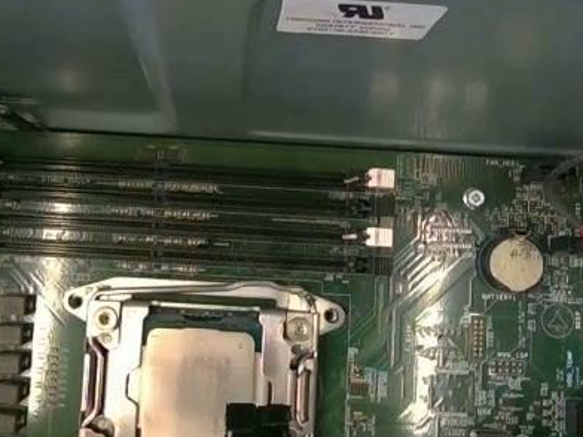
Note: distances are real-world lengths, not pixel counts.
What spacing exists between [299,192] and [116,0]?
122 millimetres

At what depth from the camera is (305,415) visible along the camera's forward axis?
21.1 cm

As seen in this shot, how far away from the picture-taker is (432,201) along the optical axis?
230mm

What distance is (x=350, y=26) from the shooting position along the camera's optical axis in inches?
4.67

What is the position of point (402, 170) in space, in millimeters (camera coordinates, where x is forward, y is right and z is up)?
(229, 41, 18)

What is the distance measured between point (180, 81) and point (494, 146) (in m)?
0.126

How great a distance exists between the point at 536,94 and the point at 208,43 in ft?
0.286

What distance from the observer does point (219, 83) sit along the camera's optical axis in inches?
6.22

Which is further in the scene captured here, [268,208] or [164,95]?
[268,208]

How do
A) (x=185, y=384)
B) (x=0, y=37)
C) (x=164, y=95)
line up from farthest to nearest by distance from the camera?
(x=185, y=384)
(x=164, y=95)
(x=0, y=37)

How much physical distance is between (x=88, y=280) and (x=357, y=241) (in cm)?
9.9

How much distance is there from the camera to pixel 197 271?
8.46 inches

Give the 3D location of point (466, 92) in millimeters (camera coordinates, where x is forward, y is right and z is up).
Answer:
(162, 46, 33)

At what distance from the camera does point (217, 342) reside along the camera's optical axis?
20.7 cm

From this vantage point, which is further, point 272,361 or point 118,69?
point 272,361

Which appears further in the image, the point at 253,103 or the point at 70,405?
the point at 70,405

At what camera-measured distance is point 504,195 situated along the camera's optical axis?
0.766 ft

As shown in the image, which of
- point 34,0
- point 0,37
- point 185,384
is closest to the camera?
point 34,0

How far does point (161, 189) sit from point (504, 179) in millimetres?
130

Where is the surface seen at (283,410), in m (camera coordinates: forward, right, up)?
(0.153, -0.002, -0.049)

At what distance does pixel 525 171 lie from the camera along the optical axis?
0.235 metres

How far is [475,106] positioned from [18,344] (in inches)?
6.66

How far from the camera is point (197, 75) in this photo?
0.497ft
